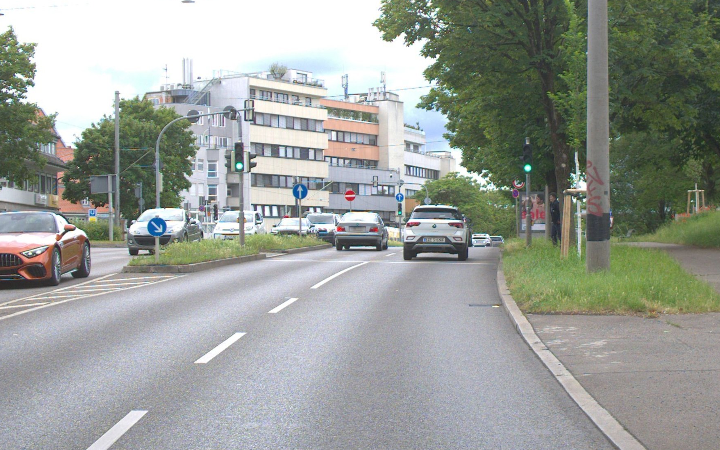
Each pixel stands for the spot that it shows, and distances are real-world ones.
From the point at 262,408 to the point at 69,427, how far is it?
1562 mm

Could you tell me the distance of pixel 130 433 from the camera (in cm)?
909

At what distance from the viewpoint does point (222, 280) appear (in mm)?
26782

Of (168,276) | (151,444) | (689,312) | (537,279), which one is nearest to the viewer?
(151,444)

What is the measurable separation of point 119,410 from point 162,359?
325 centimetres

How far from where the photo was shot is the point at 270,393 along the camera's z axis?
438 inches

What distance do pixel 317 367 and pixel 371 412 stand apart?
273cm

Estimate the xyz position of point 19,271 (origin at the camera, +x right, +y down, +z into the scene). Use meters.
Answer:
(-6.09, 0.82, 25.09)

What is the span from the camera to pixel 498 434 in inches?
368

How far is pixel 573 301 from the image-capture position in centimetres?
1872

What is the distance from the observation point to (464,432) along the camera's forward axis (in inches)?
371

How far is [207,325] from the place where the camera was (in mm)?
16881

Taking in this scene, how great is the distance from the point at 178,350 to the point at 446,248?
24.5 m

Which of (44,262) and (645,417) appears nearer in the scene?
(645,417)

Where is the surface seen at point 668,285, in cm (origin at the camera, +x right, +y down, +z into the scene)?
(431, 83, 1959)

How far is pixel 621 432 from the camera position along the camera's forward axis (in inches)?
370

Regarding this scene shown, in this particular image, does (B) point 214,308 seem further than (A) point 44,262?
No

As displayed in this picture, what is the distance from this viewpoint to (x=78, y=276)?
25.9 m

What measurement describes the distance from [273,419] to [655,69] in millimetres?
25416

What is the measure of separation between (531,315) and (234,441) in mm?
9868

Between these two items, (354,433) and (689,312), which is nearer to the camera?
(354,433)

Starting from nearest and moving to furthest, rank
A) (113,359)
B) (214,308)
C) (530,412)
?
(530,412) < (113,359) < (214,308)

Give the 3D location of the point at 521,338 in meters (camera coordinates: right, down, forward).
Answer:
(1.85, 1.29, 16.08)
